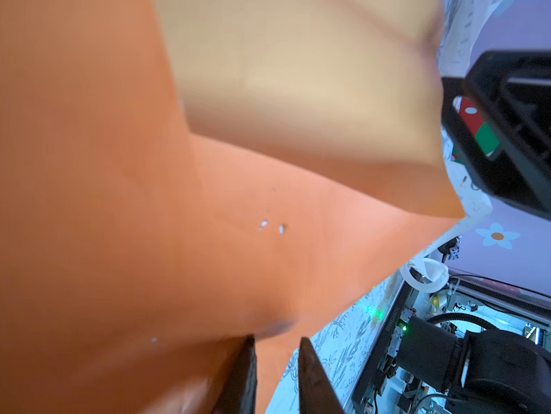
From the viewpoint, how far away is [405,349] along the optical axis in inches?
10.35

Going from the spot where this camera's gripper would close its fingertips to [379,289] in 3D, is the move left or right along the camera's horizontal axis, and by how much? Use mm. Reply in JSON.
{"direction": "right", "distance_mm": 102}

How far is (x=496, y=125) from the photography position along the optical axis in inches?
4.09

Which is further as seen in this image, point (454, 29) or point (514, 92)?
point (454, 29)

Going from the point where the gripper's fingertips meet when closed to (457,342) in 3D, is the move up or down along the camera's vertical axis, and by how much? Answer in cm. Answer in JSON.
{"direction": "down", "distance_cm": 8.2}

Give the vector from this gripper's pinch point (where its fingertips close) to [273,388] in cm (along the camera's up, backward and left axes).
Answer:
(-2.6, -1.5, 0.1)

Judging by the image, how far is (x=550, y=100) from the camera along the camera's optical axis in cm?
9.9

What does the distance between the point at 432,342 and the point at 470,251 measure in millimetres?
358

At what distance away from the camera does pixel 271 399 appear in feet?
0.385

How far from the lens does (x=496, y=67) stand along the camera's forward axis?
103mm

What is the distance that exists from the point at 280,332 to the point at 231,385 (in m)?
0.033

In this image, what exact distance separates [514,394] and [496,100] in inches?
9.46

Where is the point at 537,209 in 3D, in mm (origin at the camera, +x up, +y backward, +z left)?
(-1, -114, -132)

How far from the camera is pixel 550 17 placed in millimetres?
277

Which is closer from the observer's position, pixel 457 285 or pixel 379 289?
pixel 379 289

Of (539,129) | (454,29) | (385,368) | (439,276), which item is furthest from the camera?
(385,368)

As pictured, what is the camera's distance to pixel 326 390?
0.063 meters

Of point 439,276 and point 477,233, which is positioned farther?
point 477,233

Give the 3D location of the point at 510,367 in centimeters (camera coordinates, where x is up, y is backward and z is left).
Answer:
(-13.6, -20.1, -21.4)

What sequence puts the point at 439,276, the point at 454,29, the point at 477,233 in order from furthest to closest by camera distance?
the point at 477,233 → the point at 439,276 → the point at 454,29

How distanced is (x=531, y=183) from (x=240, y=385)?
0.485 ft

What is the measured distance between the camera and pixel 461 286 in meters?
0.546

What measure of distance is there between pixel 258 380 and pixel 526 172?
14.8 cm

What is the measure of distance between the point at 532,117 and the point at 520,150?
1.4 centimetres

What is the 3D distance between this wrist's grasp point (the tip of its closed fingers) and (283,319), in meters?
0.011

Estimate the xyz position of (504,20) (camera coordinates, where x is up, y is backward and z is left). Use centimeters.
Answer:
(22.1, -30.1, -29.3)

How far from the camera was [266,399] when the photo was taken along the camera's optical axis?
10.3cm
